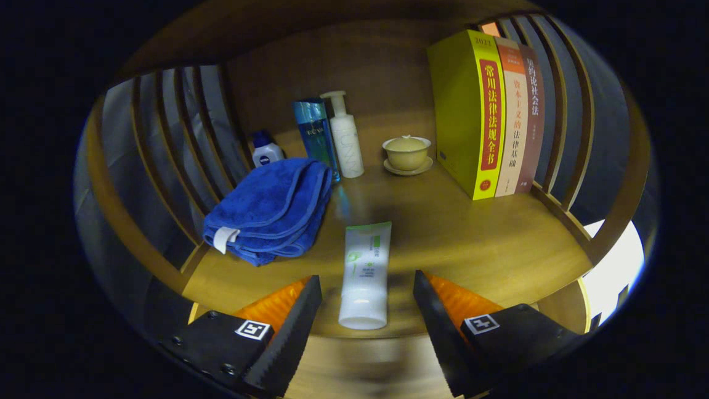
More than 7 inches between the camera and the small blue-capped bottle at pixel (266,149)? (Y/N)
Answer: Y
Hey, which is nearer the camera, the folded blue towel at pixel (271,209) or the blue bottle at pixel (315,134)?
Answer: the folded blue towel
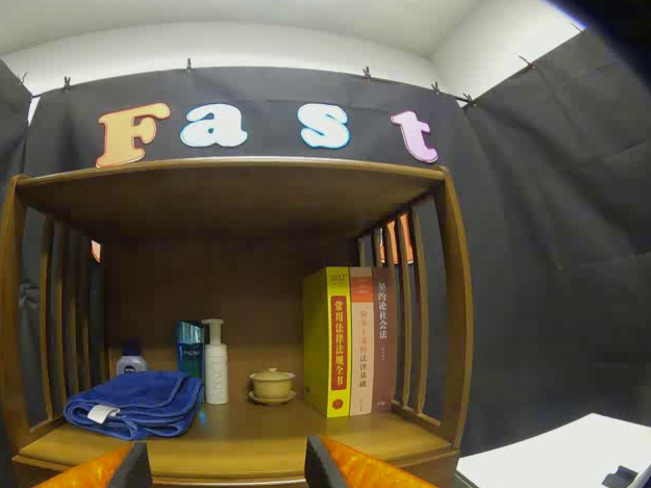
More than 30 inches between the camera and the bench at pixel (263,445)? (Y/N)
Answer: N
Hey, which is nearer the camera, the pump bottle at pixel (216,362) or point (472,102)?
Answer: the pump bottle at pixel (216,362)
